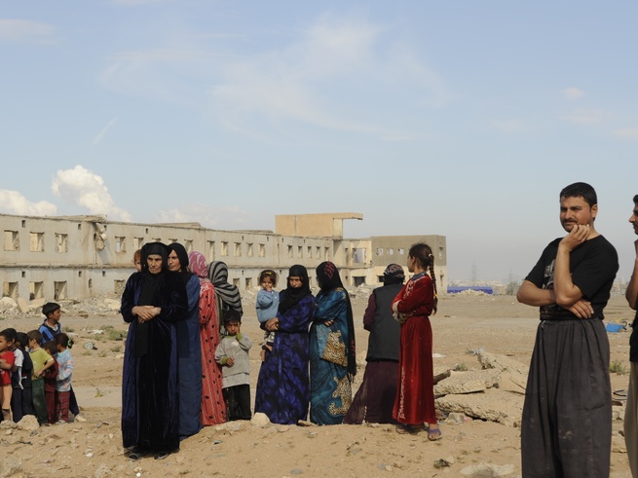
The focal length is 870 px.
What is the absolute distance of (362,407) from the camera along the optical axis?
799cm

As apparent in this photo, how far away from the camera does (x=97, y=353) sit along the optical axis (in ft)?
65.3

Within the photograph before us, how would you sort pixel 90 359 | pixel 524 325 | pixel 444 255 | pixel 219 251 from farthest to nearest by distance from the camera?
pixel 444 255
pixel 219 251
pixel 524 325
pixel 90 359

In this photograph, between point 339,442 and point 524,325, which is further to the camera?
point 524,325

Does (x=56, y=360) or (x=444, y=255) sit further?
(x=444, y=255)

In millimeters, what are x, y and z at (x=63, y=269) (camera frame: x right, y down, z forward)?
(-11867, 1407, 39958)

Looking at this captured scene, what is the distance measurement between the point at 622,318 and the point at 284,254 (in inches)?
1210

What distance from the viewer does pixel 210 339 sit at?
8137 millimetres

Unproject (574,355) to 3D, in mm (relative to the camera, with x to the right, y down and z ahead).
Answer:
(1319, 606, 4602)

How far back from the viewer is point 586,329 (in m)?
4.61

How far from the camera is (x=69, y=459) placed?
7472 mm

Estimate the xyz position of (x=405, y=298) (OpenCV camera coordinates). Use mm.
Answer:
(700, 483, 7129)

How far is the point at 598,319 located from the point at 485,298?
2208 inches

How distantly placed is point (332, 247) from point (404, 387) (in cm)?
5935

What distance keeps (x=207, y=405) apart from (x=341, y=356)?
4.40 feet

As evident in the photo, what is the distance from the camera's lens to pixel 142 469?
709cm

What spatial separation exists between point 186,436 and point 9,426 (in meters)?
1.94

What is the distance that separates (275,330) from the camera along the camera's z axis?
8539mm

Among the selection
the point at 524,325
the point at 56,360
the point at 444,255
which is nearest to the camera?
the point at 56,360

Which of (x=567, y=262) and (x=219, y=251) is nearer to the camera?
(x=567, y=262)

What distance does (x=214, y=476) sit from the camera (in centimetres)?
676

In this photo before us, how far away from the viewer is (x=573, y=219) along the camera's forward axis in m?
4.68

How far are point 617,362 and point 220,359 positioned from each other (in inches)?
297
